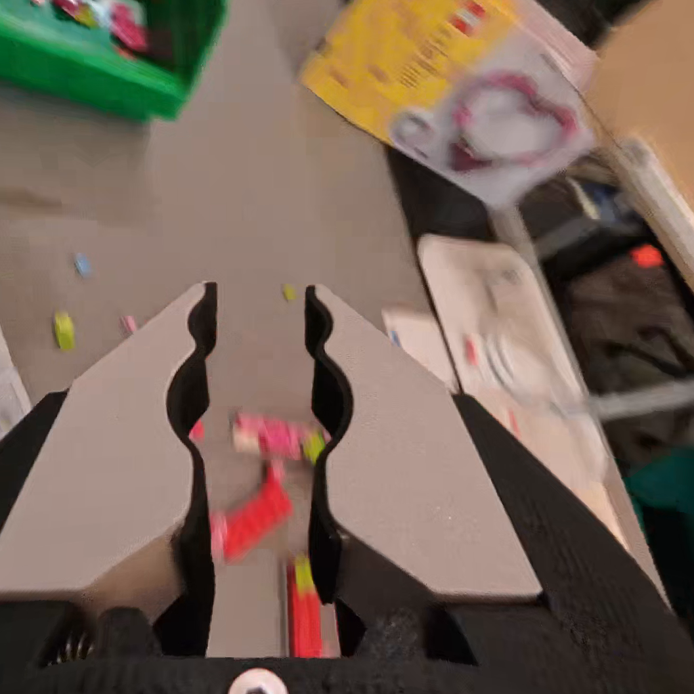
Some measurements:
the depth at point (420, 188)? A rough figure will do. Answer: 52 centimeters
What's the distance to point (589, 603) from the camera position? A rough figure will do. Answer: 7 centimeters
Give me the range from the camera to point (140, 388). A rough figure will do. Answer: 9 centimeters
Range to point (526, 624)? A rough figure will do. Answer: 7 centimeters
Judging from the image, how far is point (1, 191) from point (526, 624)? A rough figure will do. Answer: 31 centimeters
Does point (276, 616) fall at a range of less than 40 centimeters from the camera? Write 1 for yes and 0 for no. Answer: 1
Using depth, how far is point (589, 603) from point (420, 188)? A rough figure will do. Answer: 49 centimeters
